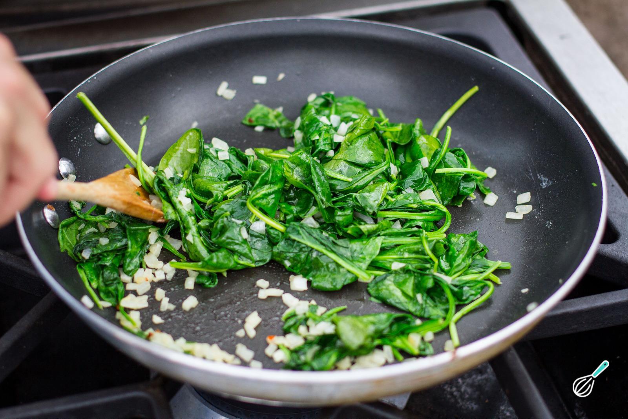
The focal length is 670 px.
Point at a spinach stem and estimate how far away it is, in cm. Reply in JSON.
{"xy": [115, 136], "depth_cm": 35.4}
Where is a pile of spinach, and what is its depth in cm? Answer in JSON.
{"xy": [309, 219], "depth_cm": 34.8}
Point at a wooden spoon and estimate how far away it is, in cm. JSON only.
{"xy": [112, 195], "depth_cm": 32.2}
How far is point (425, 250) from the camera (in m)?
0.336
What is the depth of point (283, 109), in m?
0.419
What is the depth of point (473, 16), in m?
0.463
